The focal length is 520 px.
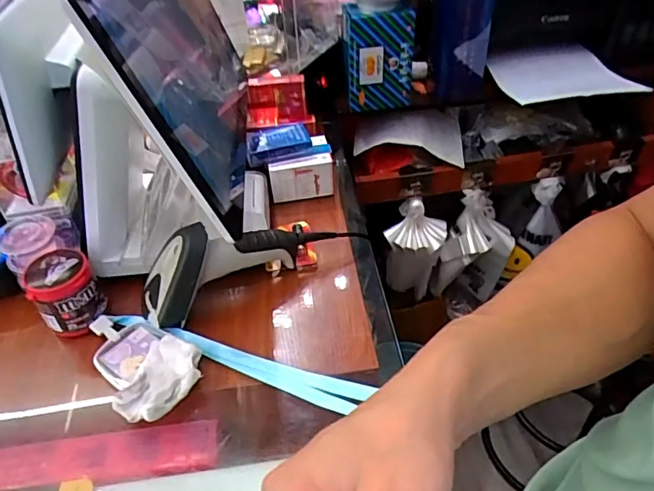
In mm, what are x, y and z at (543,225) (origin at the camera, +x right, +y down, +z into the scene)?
(471, -43, 1132)

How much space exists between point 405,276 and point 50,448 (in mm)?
802

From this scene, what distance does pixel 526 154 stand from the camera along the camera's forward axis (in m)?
1.055

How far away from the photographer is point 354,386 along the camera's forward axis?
50.1 centimetres

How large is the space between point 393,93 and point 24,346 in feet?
2.295

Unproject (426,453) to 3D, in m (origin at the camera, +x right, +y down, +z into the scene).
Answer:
(0.042, 0.088, 0.220)

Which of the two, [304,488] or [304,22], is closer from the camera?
[304,488]

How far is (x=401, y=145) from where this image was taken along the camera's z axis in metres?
1.040

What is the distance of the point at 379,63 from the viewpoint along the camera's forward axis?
886 millimetres

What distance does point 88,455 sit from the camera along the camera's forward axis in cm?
52.1

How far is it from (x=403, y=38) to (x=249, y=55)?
0.259 m

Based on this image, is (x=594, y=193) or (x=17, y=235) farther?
(x=594, y=193)

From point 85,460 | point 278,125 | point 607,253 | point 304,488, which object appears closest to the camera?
point 304,488

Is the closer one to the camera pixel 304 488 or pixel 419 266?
pixel 304 488

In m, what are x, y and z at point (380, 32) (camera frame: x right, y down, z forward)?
(0.085, -0.340, 0.828)

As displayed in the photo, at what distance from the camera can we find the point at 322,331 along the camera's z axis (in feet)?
1.829

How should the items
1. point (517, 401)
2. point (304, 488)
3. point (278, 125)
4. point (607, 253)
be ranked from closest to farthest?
point (304, 488)
point (517, 401)
point (607, 253)
point (278, 125)

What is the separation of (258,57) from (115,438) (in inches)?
22.95

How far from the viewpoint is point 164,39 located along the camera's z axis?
30.78 inches

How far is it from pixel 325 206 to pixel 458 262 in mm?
535

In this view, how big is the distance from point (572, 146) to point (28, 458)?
1053 mm

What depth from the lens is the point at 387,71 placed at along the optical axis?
912mm

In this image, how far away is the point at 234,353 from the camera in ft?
1.772
